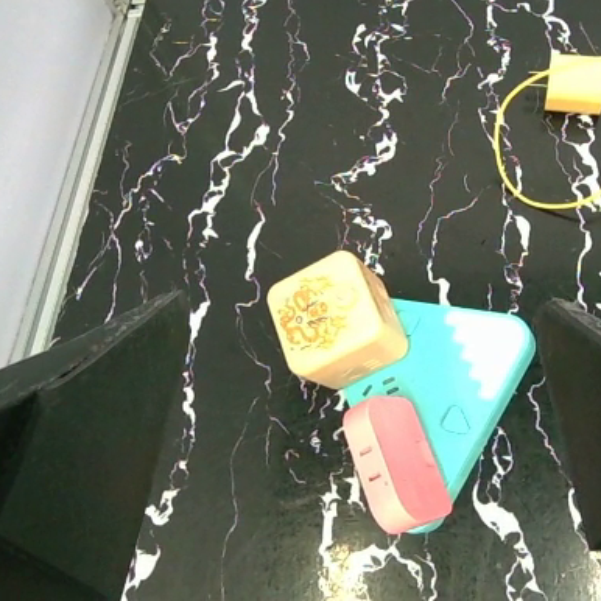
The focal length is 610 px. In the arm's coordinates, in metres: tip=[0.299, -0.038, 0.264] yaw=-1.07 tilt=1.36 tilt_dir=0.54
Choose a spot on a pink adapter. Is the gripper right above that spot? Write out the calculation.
Pink adapter: at (397, 469)
Going straight down, the gripper lands at: (419, 443)
Gap right in the image ≈ -0.009 m
Gap up in the image ≈ -0.016 m
Image right, in the arm's axes = (cos(yaw), sin(yaw)) = (cos(-1.07), sin(-1.07)) = (0.480, -0.877)
Image up, in the arm's axes = (-sin(yaw), cos(yaw)) = (0.877, 0.480)
Move = gap right * image right + gap up * image up = -0.009 * (0.480, -0.877) + (-0.016) * (0.877, 0.480) = (-0.018, 0.000) m
New position = tip + move = (0.299, -0.038) + (-0.018, 0.000) = (0.281, -0.038) m
Length of the move = sqrt((-0.018)^2 + 0.000^2) = 0.018 m
Lined up (within 0.02 m)? 0.018 < 0.02, so yes
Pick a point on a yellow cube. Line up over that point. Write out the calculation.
Yellow cube: at (340, 329)
Going straight down, the gripper lands at: (419, 443)
Gap right in the image ≈ -0.038 m
Gap up in the image ≈ 0.053 m
Image right, in the arm's axes = (cos(yaw), sin(yaw)) = (cos(-1.07), sin(-1.07)) = (0.480, -0.877)
Image up, in the arm's axes = (-sin(yaw), cos(yaw)) = (0.877, 0.480)
Move = gap right * image right + gap up * image up = -0.038 * (0.480, -0.877) + 0.053 * (0.877, 0.480) = (0.028, 0.059) m
New position = tip + move = (0.299, -0.038) + (0.028, 0.059) = (0.327, 0.021) m
Length of the move = sqrt(0.028^2 + 0.059^2) = 0.065 m
Lined up to begin with (within 0.02 m)? 0.065 >= 0.02, so no
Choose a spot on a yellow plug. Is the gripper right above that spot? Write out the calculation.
Yellow plug: at (578, 78)
Going straight down, the gripper lands at: (419, 443)
Gap right in the image ≈ 0.123 m
Gap up in the image ≈ 0.260 m
Image right, in the arm's axes = (cos(yaw), sin(yaw)) = (cos(-1.07), sin(-1.07)) = (0.480, -0.877)
Image up, in the arm's axes = (-sin(yaw), cos(yaw)) = (0.877, 0.480)
Move = gap right * image right + gap up * image up = 0.123 * (0.480, -0.877) + 0.260 * (0.877, 0.480) = (0.287, 0.017) m
New position = tip + move = (0.299, -0.038) + (0.287, 0.017) = (0.586, -0.021) m
Length of the move = sqrt(0.287^2 + 0.017^2) = 0.288 m
Lined up (within 0.02 m)? 0.288 >= 0.02, so no
